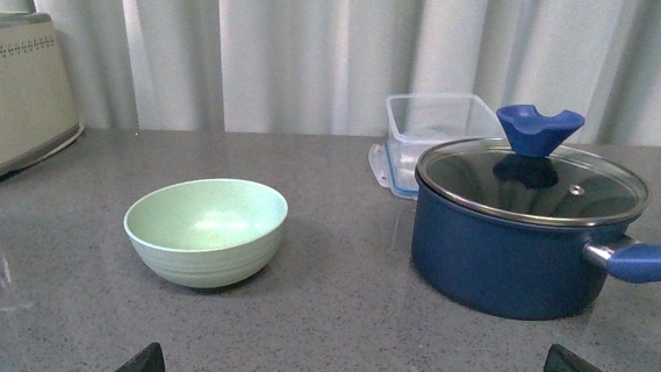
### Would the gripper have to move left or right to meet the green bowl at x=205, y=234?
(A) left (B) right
(A)

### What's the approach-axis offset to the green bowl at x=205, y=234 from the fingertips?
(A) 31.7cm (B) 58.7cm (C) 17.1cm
(A)

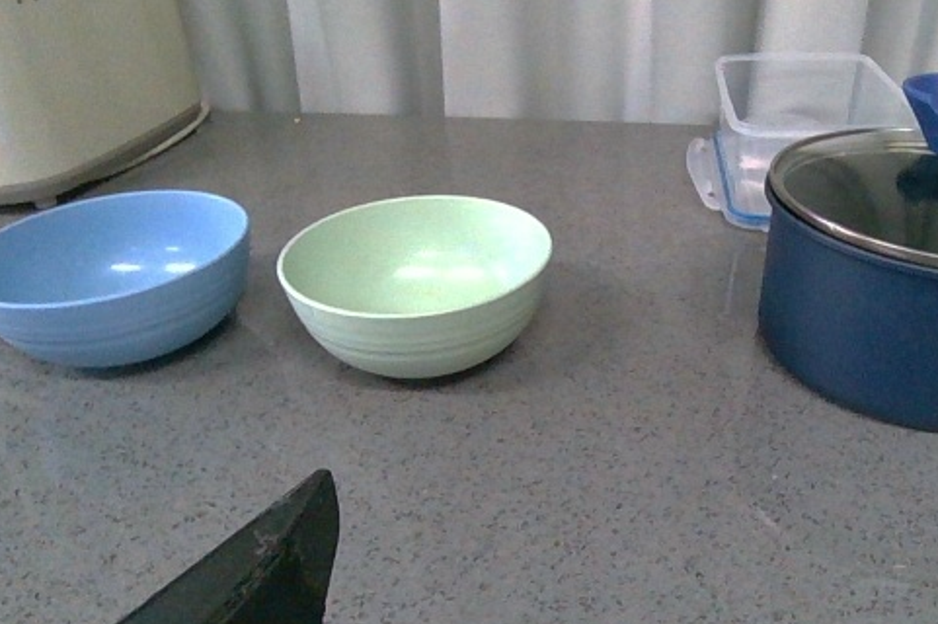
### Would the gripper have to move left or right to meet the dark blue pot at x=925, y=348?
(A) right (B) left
(A)

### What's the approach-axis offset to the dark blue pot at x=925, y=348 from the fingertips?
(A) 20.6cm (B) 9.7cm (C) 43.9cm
(A)

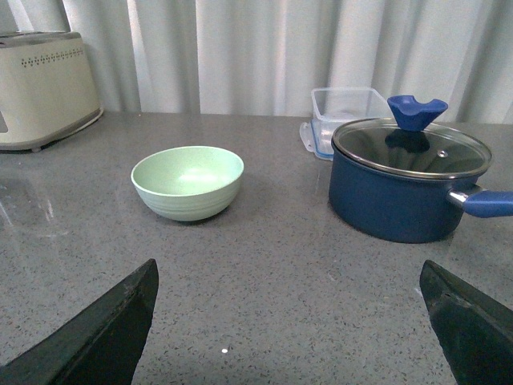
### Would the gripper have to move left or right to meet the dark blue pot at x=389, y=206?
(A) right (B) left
(A)

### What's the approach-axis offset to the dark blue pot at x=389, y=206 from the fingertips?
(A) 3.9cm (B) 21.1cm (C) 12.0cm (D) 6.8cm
(B)

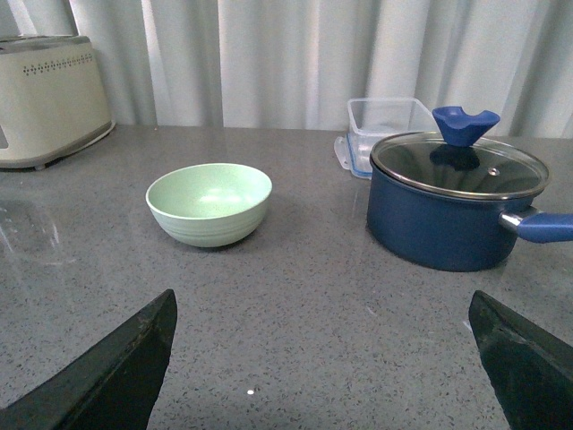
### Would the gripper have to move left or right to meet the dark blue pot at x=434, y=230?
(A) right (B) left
(A)

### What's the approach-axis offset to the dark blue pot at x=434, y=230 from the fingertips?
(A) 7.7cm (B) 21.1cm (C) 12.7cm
(B)

